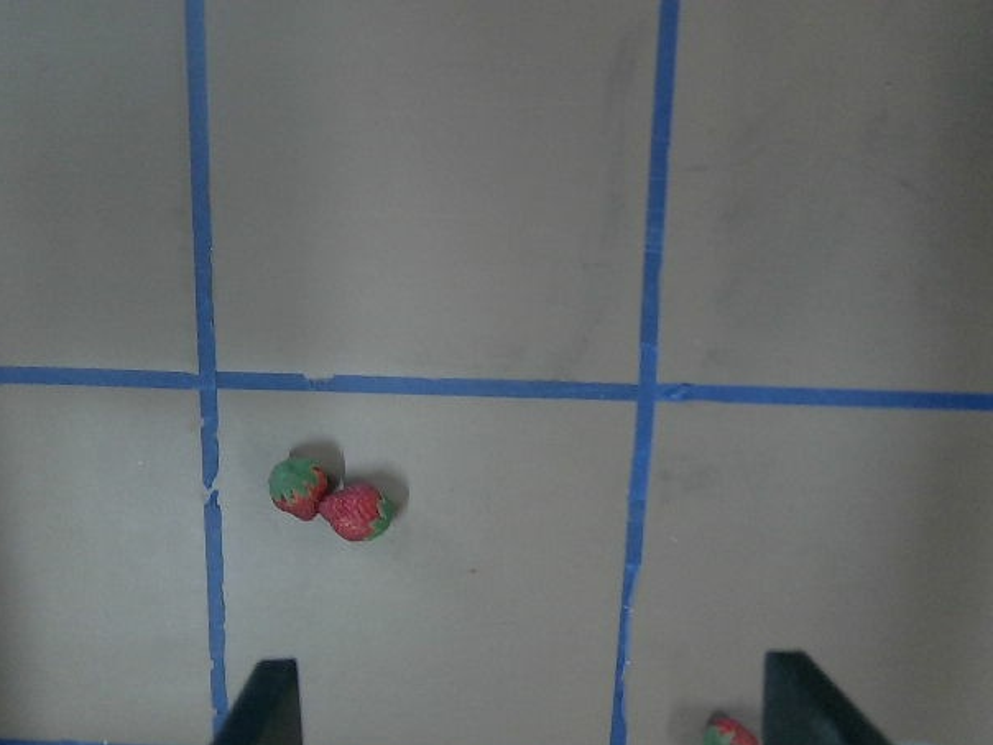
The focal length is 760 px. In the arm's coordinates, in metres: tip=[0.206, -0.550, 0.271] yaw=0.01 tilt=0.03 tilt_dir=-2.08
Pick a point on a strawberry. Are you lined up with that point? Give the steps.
Strawberry: at (359, 510)
Spot straight below the gripper: (503, 436)
Error right in the picture ≈ -0.078 m
Error up in the picture ≈ -0.033 m
Picture right, in the arm's axes = (cos(yaw), sin(yaw)) = (cos(0.01), sin(0.01)) = (1.000, 0.010)
Picture up, in the arm's axes = (-sin(yaw), cos(yaw)) = (-0.010, 1.000)
Move = error right × picture right + error up × picture up = -0.078 × (1.000, 0.010) + (-0.033) × (-0.010, 1.000) = (-0.078, -0.034) m
New position = tip + move = (0.206, -0.550) + (-0.078, -0.034) = (0.128, -0.584) m
Distance to move = √((-0.078)² + (-0.034)²) = 0.085 m
Lined up (within 0.02 m)? 0.085 ≥ 0.02, so no
